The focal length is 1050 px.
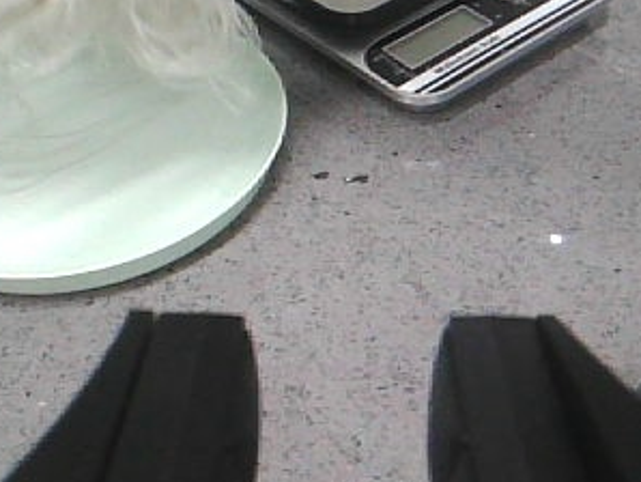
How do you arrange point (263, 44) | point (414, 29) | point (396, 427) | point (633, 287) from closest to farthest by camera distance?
point (396, 427) < point (633, 287) < point (414, 29) < point (263, 44)

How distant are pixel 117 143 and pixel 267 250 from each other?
0.097m

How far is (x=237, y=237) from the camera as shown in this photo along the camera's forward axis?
43.5cm

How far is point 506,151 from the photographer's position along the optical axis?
463 millimetres

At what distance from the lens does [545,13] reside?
502mm

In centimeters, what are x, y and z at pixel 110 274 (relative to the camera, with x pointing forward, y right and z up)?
(40.6, -7.9, -1.2)

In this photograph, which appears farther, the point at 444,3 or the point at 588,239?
the point at 444,3

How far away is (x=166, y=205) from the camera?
439 millimetres

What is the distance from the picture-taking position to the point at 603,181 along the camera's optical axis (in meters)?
0.446

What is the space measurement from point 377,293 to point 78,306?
4.54 inches

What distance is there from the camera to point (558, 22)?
498 mm

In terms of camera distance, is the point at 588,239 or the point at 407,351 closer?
the point at 407,351

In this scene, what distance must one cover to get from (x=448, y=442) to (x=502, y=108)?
1.313 ft

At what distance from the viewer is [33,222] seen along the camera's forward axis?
1.451 feet

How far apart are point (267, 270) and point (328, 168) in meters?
0.063

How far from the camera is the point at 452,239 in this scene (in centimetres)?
42.8

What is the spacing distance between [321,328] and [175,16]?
0.441 feet

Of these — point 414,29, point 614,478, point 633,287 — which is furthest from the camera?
point 414,29

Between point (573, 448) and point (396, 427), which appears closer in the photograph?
point (573, 448)

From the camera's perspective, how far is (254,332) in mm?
400

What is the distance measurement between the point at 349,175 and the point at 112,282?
113 mm

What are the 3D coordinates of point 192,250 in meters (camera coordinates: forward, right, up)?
(0.431, -0.052, -0.004)

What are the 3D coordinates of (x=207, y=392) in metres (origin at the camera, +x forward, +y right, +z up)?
(0.098, -0.010, -0.014)
